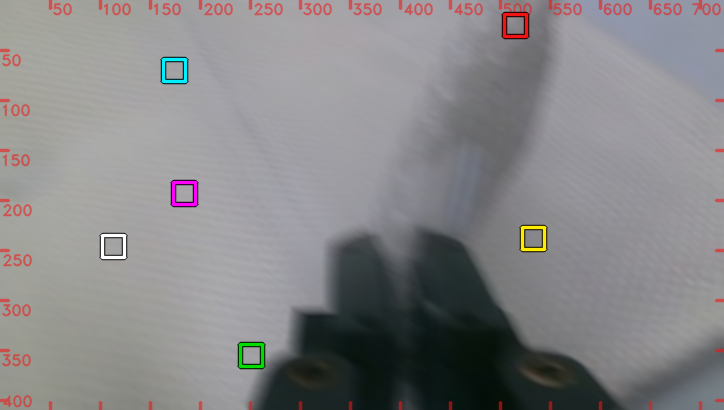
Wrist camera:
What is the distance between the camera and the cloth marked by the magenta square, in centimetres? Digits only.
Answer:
21.5
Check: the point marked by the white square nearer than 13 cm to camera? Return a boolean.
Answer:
False
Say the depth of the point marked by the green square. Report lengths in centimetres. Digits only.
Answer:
16.6
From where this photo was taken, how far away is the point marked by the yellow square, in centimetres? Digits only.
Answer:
19.1
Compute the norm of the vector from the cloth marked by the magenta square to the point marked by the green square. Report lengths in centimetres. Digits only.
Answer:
7.7
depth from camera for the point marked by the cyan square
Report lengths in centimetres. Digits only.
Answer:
26.8
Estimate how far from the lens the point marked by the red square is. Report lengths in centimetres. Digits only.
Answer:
12.4
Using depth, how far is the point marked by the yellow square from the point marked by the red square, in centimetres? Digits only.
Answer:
8.6
